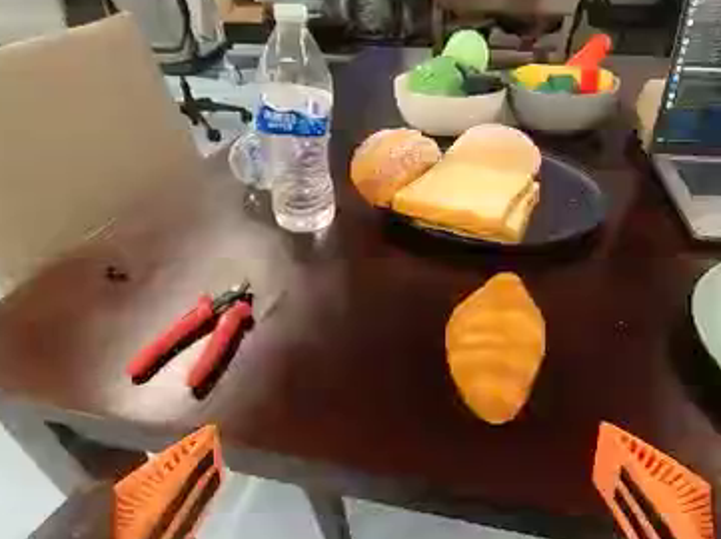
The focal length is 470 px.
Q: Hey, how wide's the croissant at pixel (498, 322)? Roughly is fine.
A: roughly 7cm
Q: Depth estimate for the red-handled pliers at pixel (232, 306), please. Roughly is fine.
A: roughly 38cm
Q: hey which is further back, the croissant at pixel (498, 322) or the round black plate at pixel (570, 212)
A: the round black plate
